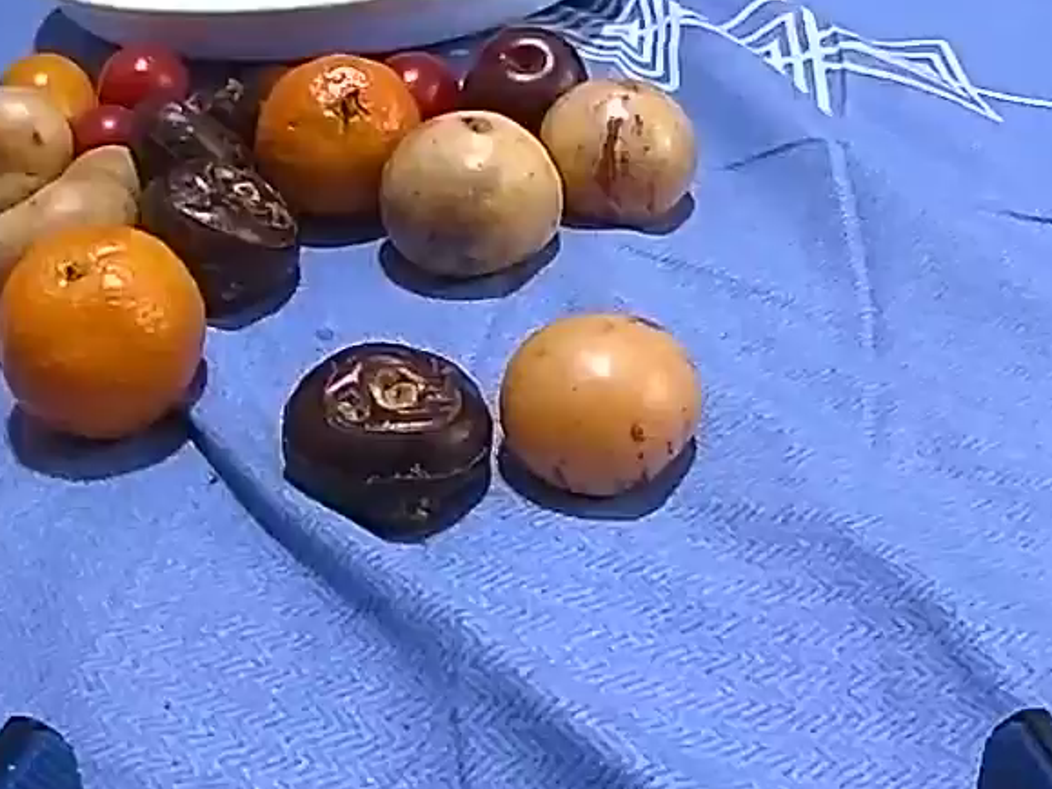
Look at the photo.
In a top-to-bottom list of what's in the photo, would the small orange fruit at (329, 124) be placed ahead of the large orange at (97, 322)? yes
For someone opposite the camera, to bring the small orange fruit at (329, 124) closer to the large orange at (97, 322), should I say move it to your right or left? right
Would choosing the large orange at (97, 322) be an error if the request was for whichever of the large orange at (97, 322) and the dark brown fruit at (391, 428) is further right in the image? yes
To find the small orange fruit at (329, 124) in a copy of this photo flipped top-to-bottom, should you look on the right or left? left
